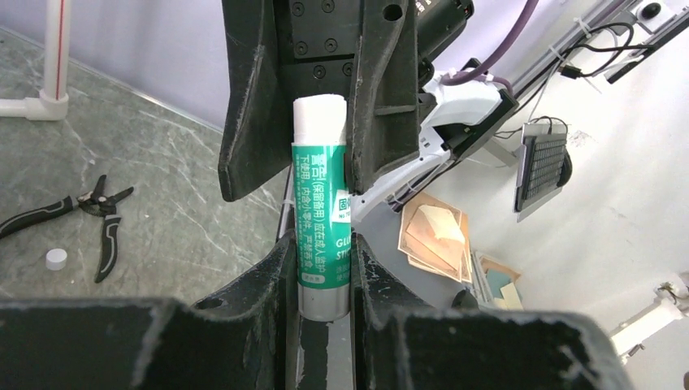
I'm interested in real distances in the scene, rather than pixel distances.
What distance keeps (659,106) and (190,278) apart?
1280 millimetres

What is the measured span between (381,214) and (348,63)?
730mm

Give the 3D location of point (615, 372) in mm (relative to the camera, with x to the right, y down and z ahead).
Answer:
(26, 17, 33)

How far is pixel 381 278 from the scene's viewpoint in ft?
0.308

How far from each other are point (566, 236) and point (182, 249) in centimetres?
146.4

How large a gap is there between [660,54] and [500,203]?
0.585 metres

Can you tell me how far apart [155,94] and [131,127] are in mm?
153

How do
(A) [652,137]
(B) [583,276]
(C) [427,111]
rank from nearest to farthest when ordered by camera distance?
(C) [427,111], (A) [652,137], (B) [583,276]

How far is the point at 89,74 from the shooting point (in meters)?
0.644

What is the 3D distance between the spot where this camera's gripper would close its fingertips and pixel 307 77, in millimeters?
76

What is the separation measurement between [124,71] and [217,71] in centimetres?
19.0

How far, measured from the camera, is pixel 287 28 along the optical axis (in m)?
0.163

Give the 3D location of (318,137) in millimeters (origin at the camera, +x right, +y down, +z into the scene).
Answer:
(-8, -18, 109)

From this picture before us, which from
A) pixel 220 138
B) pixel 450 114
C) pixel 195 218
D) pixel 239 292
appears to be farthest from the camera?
pixel 220 138

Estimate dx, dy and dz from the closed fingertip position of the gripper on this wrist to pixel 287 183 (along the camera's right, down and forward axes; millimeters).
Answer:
(-115, -48, 607)

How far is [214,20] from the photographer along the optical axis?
63.9 cm

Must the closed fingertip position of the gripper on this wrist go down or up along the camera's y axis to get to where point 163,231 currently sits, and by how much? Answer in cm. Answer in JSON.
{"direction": "down", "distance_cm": 3.6}

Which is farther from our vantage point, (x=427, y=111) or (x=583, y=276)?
(x=583, y=276)

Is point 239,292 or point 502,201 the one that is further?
point 502,201

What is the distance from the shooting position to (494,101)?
1.500ft

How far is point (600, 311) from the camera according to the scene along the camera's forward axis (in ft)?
6.045

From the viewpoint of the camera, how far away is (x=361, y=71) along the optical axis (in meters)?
0.131

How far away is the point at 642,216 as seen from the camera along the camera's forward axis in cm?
135.2

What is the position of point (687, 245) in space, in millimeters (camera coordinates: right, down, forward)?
(1493, 211, 1507)

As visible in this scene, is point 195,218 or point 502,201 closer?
point 195,218

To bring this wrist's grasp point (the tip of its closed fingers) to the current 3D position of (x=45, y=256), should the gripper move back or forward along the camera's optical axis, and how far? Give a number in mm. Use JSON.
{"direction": "forward", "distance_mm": 270}

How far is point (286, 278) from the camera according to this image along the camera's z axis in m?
0.092
